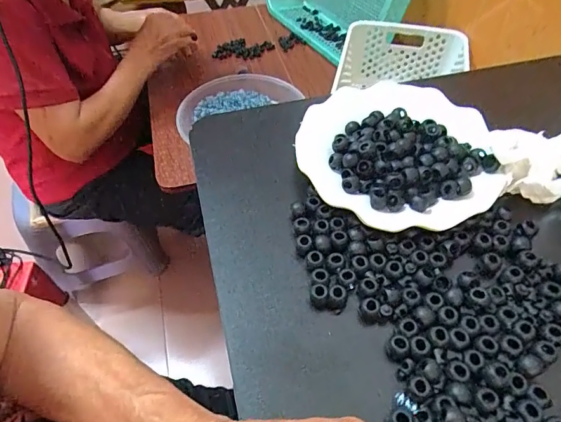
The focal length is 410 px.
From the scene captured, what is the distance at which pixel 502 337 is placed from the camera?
0.907ft

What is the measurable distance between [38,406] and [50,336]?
45 mm

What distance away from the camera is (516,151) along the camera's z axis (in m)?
0.348

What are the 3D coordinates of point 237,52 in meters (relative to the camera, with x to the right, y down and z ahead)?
(-0.092, -0.341, 0.886)

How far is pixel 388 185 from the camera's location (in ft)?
1.124

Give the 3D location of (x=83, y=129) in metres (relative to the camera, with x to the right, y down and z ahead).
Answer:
(-0.335, -0.139, 0.700)

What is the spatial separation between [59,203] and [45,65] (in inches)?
11.33

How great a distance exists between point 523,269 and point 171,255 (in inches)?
37.19

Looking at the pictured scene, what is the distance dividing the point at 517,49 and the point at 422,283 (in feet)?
1.567

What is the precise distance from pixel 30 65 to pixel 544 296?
80.9cm

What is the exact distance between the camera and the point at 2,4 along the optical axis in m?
0.669

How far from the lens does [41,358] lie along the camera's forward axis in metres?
0.270

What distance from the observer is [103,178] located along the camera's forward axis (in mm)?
842

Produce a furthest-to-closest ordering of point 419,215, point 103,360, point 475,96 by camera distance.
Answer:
point 475,96 → point 419,215 → point 103,360

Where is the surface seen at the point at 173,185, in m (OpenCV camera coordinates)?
(-0.174, -0.042, 0.669)

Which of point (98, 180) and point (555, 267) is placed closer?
point (555, 267)

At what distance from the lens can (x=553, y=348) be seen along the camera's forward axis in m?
0.271

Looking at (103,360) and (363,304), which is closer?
(103,360)

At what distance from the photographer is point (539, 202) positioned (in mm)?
351

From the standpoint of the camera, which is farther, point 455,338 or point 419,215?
point 419,215

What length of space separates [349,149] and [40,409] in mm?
303

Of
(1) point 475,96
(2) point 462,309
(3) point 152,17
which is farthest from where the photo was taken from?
(3) point 152,17

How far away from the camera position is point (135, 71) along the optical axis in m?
0.763
